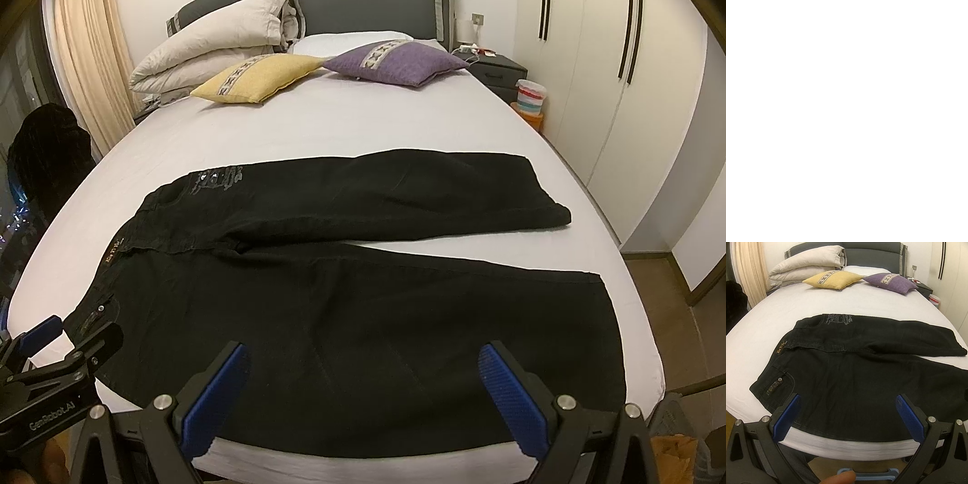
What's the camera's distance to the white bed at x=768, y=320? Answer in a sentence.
The distance between the lens and the white bed at x=768, y=320 is 58.4 cm.

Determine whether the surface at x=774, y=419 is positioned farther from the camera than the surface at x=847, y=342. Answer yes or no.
No

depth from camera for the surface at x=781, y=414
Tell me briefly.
The surface at x=781, y=414 sits 7.4 cm from the camera.

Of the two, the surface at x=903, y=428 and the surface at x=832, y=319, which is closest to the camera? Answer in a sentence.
Of the two, the surface at x=903, y=428 and the surface at x=832, y=319, the one nearest the camera is the surface at x=903, y=428.

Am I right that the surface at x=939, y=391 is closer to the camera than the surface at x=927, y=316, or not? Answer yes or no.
Yes

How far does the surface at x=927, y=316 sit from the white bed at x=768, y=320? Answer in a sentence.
The actual distance between the white bed at x=768, y=320 and the surface at x=927, y=316 is close to 101.5 cm.

